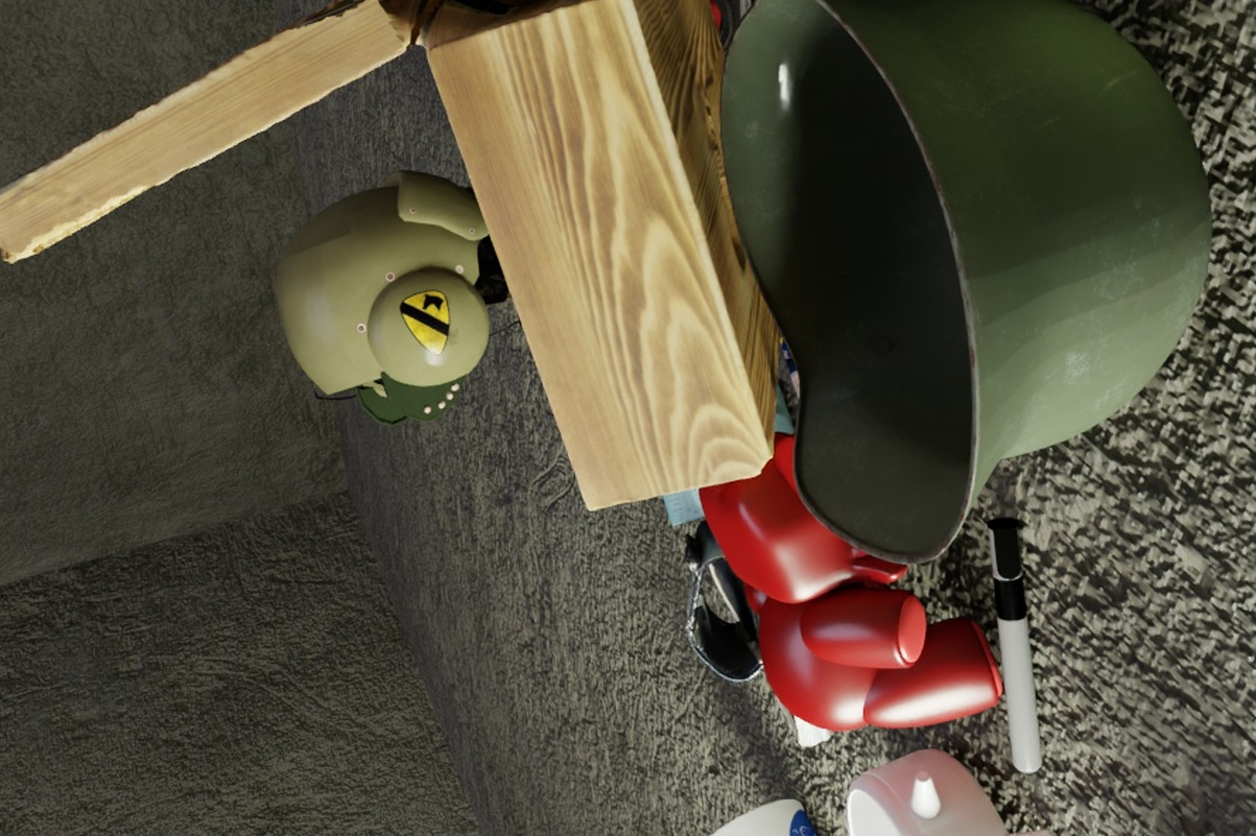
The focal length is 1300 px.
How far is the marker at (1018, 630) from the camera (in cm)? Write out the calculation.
Opposite edges: (1005, 518), (1025, 773)
Actual span parallel to the image plane ~ 13.4 cm
Apparent span = sqrt((1025 - 1005)**2 + (773 - 518)**2) = 256 px
Depth = focal length * actual span / apparent span = 1300 * 13.4 / 256 = 68.0 cm
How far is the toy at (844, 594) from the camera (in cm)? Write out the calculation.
Opposite edges: (705, 487), (938, 724)
Actual span parallel to the image plane ~ 18.5 cm
Apparent span = sqrt((938 - 705)**2 + (724 - 487)**2) = 332 px
Depth = focal length * actual span / apparent span = 1300 * 18.5 / 332 = 72.4 cm
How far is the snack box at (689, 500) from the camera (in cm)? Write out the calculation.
Opposite edges: (667, 520), (790, 406)
Actual span parallel to the image plane ~ 12.1 cm
Apparent span = sqrt((790 - 667)**2 + (520 - 406)**2) = 168 px
Depth = focal length * actual span / apparent span = 1300 * 12.1 / 168 = 93.6 cm
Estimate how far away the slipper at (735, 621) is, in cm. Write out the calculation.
Opposite edges: (688, 536), (813, 748)
Actual span parallel to the image plane ~ 17.5 cm
Apparent span = sqrt((813 - 688)**2 + (748 - 536)**2) = 246 px
Depth = focal length * actual span / apparent span = 1300 * 17.5 / 246 = 92.5 cm
